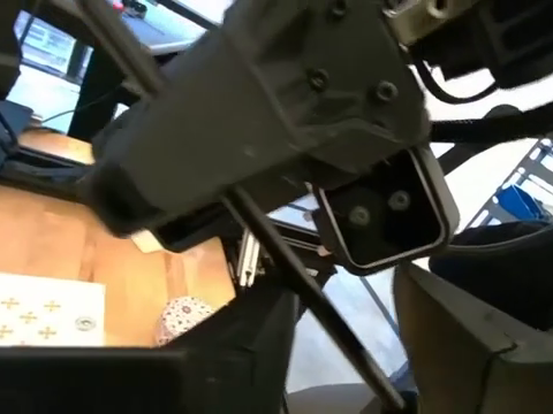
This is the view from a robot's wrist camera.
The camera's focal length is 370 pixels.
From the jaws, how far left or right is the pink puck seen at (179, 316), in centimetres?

14.5 centimetres left to line up with the pink puck seen at (179, 316).

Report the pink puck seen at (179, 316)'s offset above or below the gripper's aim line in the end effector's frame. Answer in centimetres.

The up/down offset of the pink puck seen at (179, 316) from the tool axis, in the gripper frame, is 17.6 centimetres down.

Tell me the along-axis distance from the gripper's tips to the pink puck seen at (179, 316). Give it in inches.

The pink puck seen at (179, 316) is 8.8 inches ahead.

